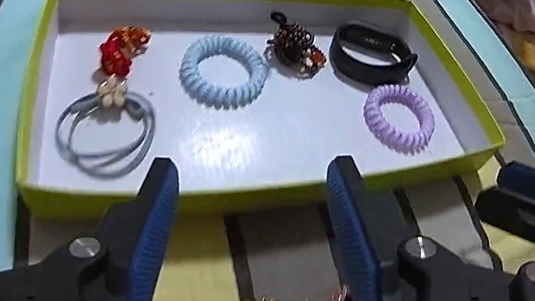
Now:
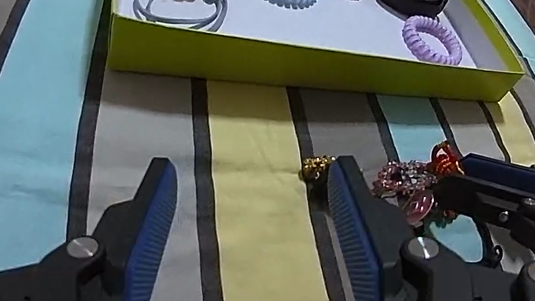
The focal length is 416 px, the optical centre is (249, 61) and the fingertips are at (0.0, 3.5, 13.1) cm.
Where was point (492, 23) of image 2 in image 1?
[468, 79]
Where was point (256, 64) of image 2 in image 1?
[188, 201]
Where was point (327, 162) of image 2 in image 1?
out of view
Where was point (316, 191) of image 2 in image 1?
out of view
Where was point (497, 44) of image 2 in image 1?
[475, 107]
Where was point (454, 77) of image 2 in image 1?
[420, 172]
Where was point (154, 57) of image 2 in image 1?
[76, 209]
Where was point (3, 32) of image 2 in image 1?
out of view
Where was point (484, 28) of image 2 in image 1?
[460, 87]
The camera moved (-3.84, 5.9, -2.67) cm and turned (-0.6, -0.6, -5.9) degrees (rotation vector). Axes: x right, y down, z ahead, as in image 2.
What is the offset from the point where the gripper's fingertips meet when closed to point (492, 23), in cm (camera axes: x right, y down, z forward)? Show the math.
Same point in image 1: (468, 79)
Lens distortion: too large to triangulate
Estimated depth ~ 29.3 cm
Right of the camera ~ 19.6 cm
Down from the camera ~ -3.0 cm
From the fingertips = (right, down, depth) - fingertips = (19.6, -3.0, 29.3) - (0.0, 3.5, 13.1) = (19.6, -6.5, 16.2) cm
Between the fingers? no
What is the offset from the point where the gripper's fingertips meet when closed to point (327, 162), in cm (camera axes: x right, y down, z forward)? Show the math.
Same point in image 1: out of view, so can't triangulate
Estimated depth ~ 18.9 cm
Right of the camera ~ 3.7 cm
Down from the camera ~ 4.8 cm
From the fingertips = (right, down, depth) - fingertips = (3.7, 4.8, 18.9) - (0.0, 3.5, 13.1) = (3.7, 1.3, 5.8) cm
Between the fingers? no
